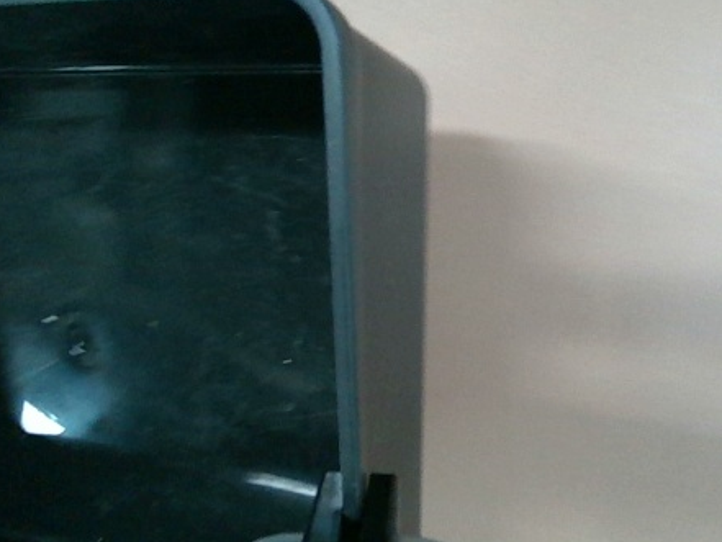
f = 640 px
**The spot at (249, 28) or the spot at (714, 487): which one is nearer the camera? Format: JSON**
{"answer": "spot at (249, 28)"}

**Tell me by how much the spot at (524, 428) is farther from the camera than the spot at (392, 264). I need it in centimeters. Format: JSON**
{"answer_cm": 15.4}

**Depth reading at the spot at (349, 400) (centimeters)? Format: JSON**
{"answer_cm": 13.4}

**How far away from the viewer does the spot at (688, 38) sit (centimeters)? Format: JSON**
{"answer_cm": 26.7}

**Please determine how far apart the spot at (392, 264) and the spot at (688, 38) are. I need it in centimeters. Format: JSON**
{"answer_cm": 20.0}

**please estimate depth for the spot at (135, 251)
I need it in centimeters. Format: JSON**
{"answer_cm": 25.9}

